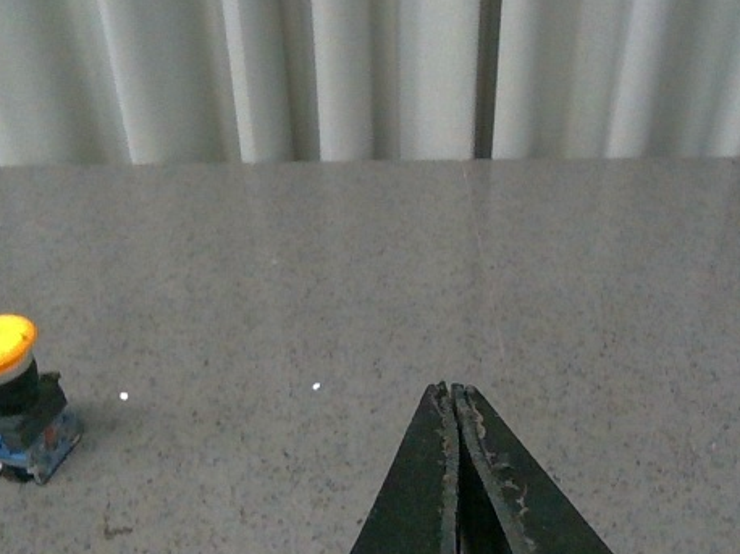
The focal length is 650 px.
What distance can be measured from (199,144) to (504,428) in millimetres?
662

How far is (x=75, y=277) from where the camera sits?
472 millimetres

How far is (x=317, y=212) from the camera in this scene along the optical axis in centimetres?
55.5

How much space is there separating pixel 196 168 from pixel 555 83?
0.37m

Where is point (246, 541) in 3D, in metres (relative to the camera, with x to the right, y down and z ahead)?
(-0.054, 0.116, 0.283)

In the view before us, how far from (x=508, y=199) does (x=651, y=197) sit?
0.423 ft

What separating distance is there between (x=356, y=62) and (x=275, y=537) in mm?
467

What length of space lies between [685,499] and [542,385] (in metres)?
0.09

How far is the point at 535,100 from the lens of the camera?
629mm

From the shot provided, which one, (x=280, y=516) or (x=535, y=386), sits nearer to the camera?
(x=280, y=516)

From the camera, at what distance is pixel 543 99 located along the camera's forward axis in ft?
2.09

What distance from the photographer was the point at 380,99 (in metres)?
0.66

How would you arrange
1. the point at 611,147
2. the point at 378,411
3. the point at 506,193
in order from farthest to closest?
the point at 611,147, the point at 506,193, the point at 378,411

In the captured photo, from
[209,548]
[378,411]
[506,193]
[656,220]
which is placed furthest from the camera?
[506,193]

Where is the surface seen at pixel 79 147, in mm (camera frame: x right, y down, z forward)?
(-317, -141, 698)

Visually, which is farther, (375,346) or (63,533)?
(375,346)

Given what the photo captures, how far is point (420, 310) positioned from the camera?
42.7 centimetres

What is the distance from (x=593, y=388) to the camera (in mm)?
361

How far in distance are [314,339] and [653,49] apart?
1.446ft

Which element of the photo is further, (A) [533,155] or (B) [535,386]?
(A) [533,155]

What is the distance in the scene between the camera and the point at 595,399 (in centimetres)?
35.4

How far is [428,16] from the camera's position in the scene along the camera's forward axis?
1.955 ft

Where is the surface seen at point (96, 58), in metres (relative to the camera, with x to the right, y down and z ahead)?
(-0.279, -0.222, 0.647)
